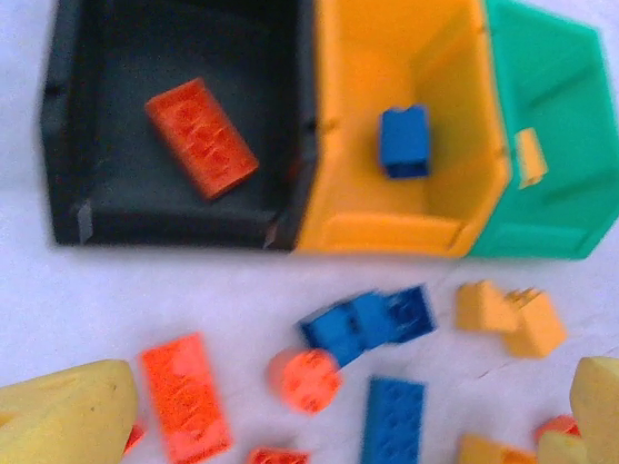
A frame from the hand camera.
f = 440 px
State the distance between the gripper fingertips and the yellow-orange bin at [378, 227]. Use a full sentence.
=> The yellow-orange bin at [378, 227] lies roughly 17.0 cm from the fingertips.
The black bin at [67, 116] — depth? Use a full sentence.
=> Measured from the camera, the black bin at [67, 116] is 18.0 cm away.
Find the left/right offset of the black bin at [67, 116] relative to the tips of the gripper. Use a full sentence.
=> Measured sideways from the fingers, the position of the black bin at [67, 116] is 11.8 cm left.
